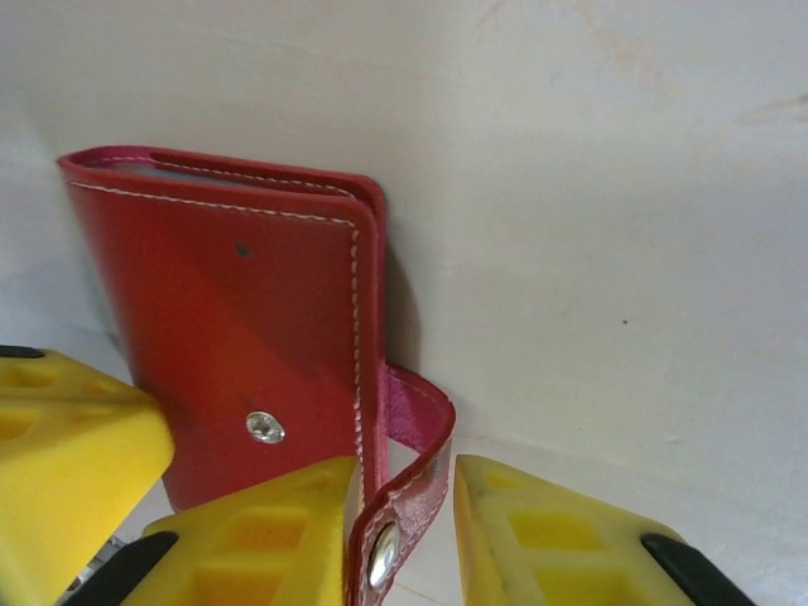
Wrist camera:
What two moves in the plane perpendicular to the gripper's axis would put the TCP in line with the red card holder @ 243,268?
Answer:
3.1 cm to the left, 3.7 cm up.
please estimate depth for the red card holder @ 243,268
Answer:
9.1 cm.
